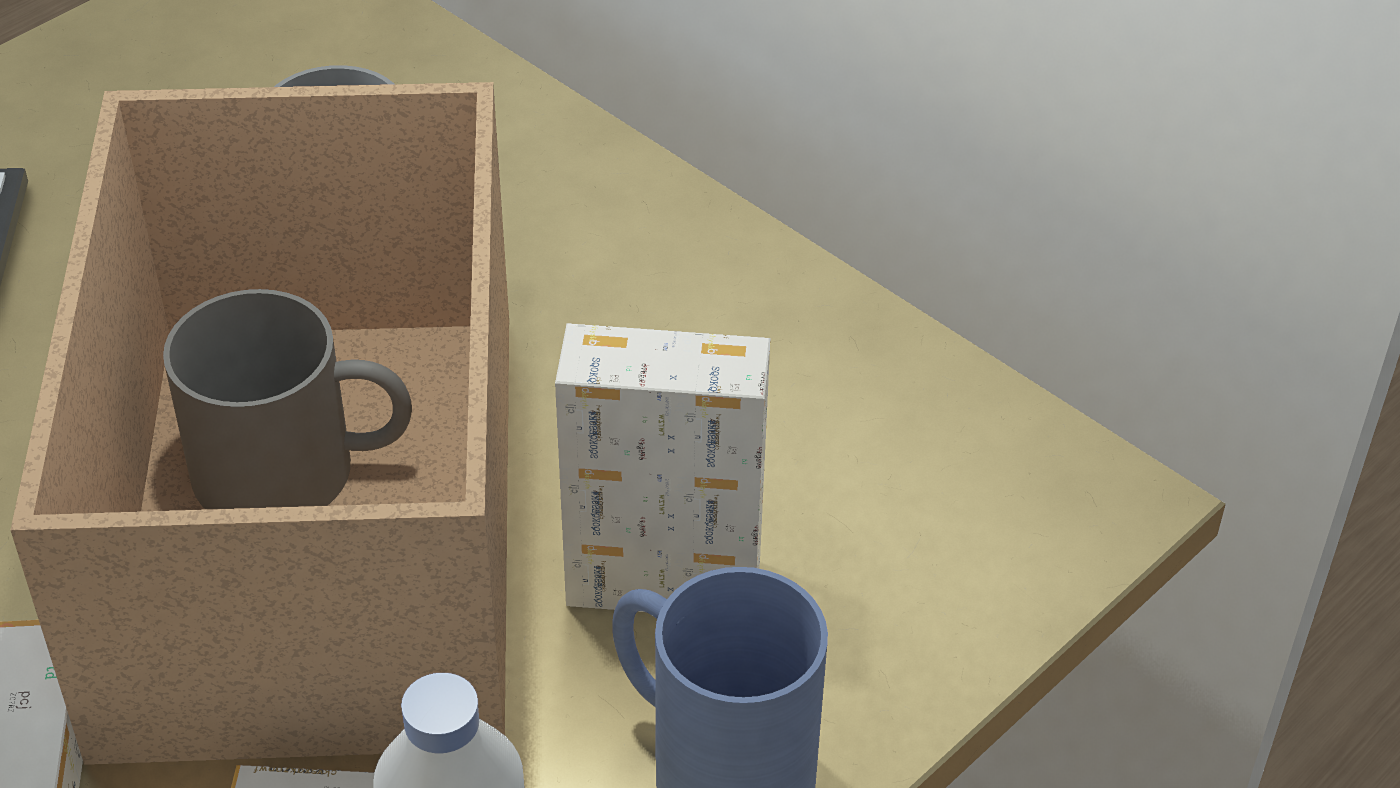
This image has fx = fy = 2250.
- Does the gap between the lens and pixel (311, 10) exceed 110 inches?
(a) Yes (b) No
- (b)
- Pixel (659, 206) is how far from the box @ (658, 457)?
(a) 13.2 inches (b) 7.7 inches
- (a)
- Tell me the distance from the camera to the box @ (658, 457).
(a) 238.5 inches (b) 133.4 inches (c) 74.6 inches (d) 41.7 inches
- (d)
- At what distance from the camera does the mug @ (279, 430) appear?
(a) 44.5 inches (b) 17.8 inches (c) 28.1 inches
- (a)
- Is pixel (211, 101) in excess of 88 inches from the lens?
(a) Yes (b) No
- (b)
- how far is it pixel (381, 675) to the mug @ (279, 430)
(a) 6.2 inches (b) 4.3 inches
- (a)
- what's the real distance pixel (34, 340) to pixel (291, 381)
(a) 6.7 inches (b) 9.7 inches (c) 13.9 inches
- (a)
